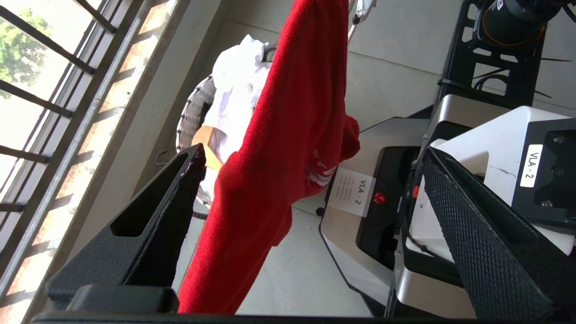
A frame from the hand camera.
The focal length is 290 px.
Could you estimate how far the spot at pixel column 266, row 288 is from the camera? Around 0.940 m.
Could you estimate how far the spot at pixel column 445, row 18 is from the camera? Around 1.058 m.
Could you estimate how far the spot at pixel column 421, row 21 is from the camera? Around 1.066 m.
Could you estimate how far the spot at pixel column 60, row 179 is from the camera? Around 0.763 m.
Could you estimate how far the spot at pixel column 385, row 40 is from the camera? Around 1.067 m.
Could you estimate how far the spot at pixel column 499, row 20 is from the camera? Around 0.489 m.
